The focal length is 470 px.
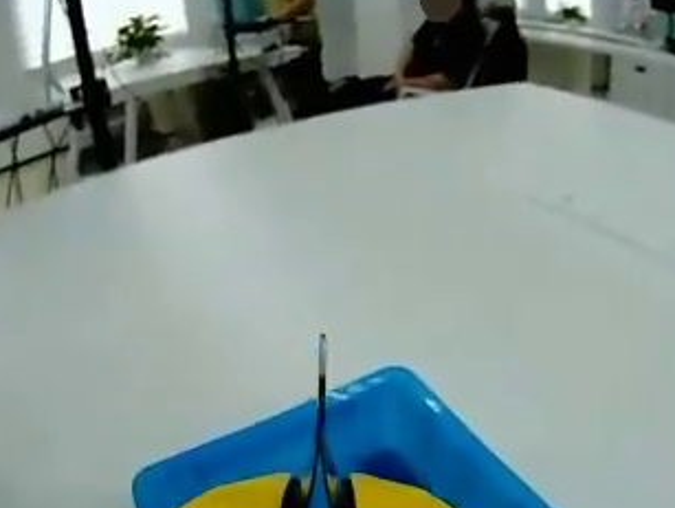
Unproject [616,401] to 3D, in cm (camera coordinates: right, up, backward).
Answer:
(16.3, -8.5, -22.5)

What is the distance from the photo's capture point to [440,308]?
1.027 ft

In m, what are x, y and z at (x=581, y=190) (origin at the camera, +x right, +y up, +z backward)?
(0.279, 0.072, -0.474)

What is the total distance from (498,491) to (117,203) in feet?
1.707

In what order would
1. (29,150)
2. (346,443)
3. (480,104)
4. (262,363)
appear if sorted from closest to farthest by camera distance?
1. (346,443)
2. (262,363)
3. (480,104)
4. (29,150)

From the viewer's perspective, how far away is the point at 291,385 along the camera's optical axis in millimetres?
260

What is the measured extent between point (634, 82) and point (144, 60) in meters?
2.946

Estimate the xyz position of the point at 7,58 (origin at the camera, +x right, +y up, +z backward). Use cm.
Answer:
(-276.5, 166.9, -293.5)

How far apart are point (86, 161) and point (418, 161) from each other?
188.2cm

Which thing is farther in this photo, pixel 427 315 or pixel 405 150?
pixel 405 150

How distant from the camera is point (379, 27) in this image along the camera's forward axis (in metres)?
3.823

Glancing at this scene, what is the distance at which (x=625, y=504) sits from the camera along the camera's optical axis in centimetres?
16.8

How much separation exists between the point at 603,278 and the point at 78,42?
917 mm

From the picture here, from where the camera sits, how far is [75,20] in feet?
2.309

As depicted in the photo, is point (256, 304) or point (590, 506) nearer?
point (590, 506)

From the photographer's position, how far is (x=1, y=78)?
116.79 inches

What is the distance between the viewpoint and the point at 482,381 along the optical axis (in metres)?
0.252

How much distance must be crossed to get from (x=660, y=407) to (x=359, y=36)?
4.454 meters

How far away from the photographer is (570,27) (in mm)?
4383

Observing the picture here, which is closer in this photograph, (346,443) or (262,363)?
(346,443)

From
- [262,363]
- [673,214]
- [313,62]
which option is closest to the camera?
[262,363]

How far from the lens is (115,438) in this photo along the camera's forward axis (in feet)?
0.734

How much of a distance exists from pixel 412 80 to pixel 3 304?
182.6cm
